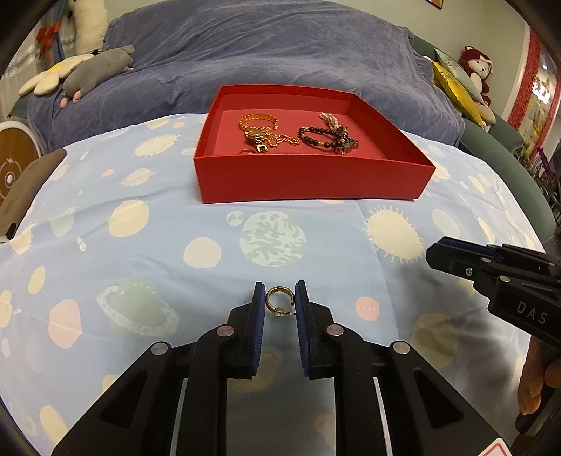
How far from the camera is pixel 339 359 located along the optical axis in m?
0.065

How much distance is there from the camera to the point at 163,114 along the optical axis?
0.609 metres

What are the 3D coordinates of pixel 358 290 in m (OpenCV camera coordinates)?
(0.057, 0.041, 0.151)

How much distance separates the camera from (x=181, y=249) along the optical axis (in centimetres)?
15.4

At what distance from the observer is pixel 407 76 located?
0.840 meters

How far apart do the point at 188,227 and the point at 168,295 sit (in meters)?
0.059

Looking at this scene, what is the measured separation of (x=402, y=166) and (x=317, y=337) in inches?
7.09

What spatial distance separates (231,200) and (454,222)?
0.271 metres

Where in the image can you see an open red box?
(309, 179)

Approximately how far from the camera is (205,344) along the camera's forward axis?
7.0 centimetres

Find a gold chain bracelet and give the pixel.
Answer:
(258, 121)

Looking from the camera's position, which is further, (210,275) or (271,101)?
(271,101)

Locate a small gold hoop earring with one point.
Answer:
[276,298]

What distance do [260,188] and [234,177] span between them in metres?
0.025

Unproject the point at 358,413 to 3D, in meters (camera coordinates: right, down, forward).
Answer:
(0.020, 0.047, 0.041)

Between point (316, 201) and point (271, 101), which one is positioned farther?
point (271, 101)

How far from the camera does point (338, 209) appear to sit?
199mm

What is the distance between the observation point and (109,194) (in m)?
0.180

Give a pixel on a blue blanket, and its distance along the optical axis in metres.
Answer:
(280, 53), 0.773 metres

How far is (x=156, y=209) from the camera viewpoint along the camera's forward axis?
175mm

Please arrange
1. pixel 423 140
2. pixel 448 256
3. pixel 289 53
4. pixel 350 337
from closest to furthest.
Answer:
1. pixel 350 337
2. pixel 448 256
3. pixel 423 140
4. pixel 289 53

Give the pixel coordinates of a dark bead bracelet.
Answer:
(317, 134)
